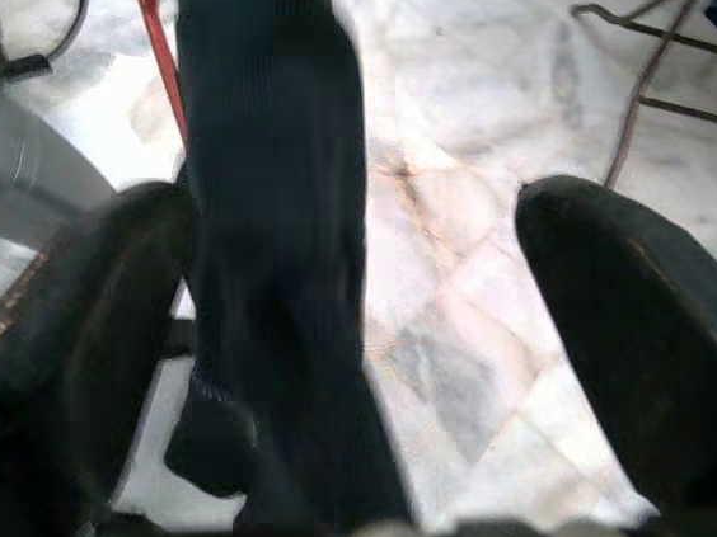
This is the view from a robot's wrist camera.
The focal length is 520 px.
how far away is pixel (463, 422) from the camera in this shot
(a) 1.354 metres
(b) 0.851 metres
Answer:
b
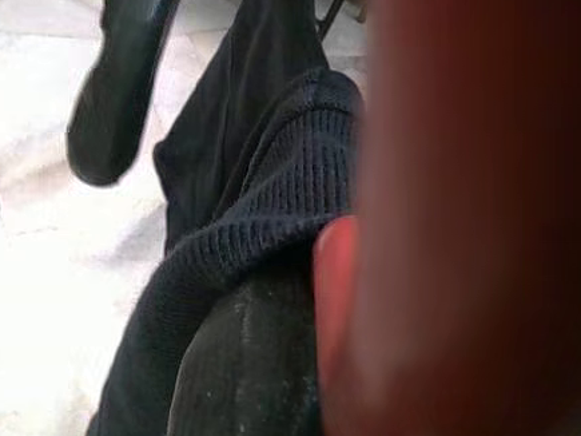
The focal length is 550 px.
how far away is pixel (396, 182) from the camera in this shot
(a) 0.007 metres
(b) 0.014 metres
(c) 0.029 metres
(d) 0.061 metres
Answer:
d
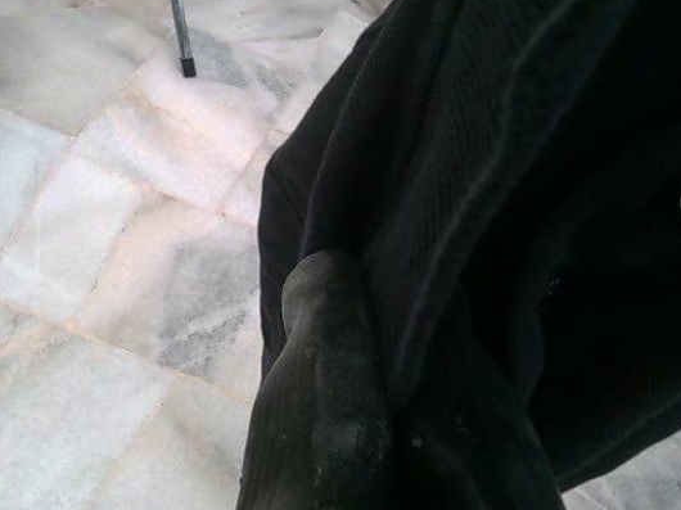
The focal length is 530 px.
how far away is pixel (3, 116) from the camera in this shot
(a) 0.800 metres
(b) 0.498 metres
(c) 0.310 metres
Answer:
a
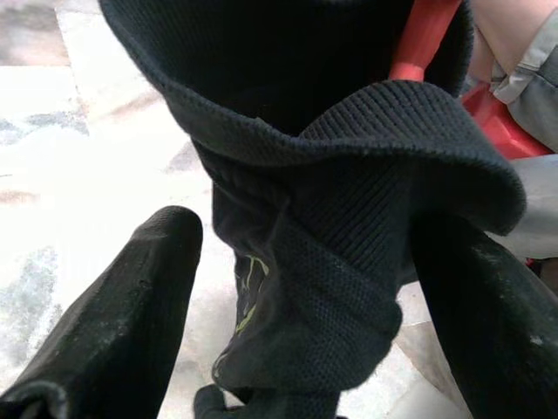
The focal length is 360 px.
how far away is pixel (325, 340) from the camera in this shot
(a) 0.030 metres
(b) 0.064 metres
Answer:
b
